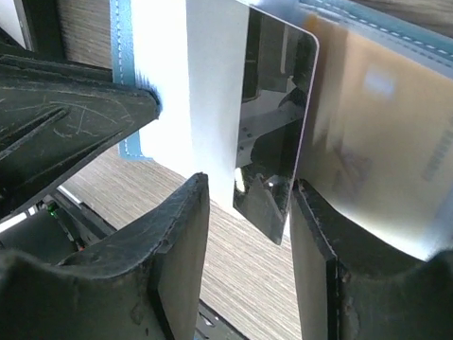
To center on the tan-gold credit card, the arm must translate right.
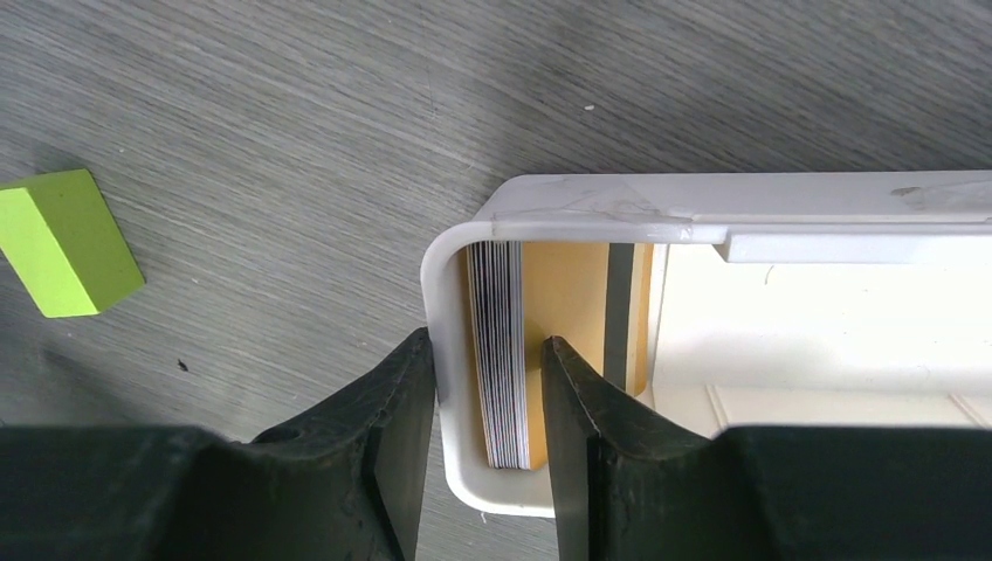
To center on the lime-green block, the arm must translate left.
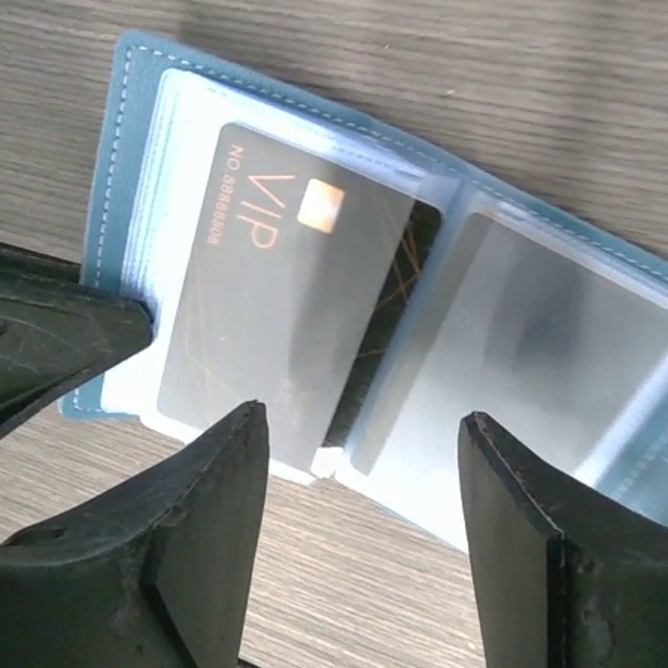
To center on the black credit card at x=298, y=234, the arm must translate left.
